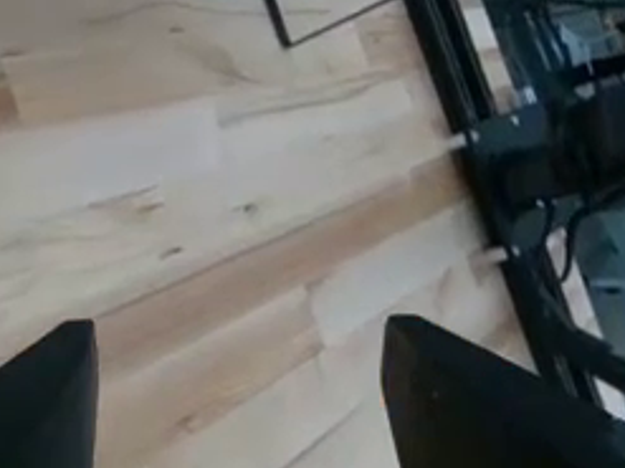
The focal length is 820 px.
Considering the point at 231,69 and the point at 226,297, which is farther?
the point at 231,69

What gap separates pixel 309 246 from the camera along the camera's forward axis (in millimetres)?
554

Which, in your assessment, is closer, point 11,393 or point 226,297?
point 11,393

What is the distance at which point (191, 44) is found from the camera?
502 mm

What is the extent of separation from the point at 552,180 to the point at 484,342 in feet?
0.506

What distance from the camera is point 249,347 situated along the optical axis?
0.479 metres

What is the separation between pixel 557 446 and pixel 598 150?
694 millimetres

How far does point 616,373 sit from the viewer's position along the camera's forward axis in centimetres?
76.9

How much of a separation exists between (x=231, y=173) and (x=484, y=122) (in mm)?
353

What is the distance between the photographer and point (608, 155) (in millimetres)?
719

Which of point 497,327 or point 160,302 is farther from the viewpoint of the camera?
point 497,327

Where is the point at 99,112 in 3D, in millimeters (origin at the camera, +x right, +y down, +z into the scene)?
(-114, -65, 426)

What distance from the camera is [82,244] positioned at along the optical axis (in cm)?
39.6

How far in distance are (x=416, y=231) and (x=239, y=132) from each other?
21.0 cm

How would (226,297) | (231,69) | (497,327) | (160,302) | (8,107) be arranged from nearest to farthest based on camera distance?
(8,107) < (160,302) < (226,297) < (231,69) < (497,327)

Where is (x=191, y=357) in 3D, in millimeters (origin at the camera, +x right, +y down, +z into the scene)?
(-66, 66, 438)

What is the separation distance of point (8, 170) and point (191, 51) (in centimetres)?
16.9

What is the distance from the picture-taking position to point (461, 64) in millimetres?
795

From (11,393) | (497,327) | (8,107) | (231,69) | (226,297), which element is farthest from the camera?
(497,327)

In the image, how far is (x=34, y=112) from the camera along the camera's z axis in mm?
389

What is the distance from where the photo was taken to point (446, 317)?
68.1cm

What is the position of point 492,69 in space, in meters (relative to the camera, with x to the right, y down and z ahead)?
(0.173, -0.163, 0.851)

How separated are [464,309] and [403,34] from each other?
0.247 meters
